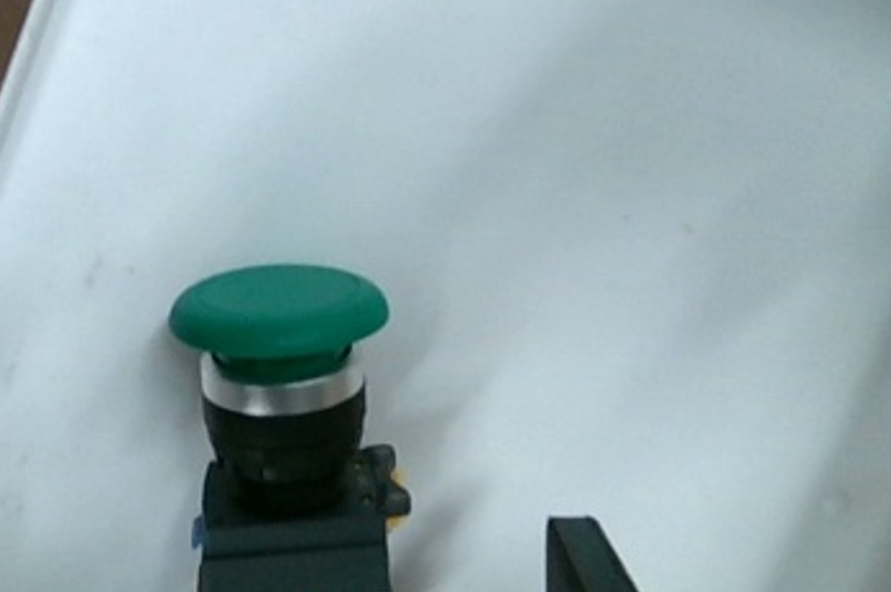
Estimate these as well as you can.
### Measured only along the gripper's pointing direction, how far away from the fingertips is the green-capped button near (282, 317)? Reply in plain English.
The forward distance from the fingertips along the tool axis to the green-capped button near (282, 317) is 3.3 cm.

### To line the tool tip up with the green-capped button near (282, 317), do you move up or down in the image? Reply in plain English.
In my own camera frame, to point at the green-capped button near (282, 317) I have to go up.

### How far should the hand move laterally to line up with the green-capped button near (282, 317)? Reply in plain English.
Measured left/right from the fingertips, the green-capped button near (282, 317) sits 0.4 cm right.

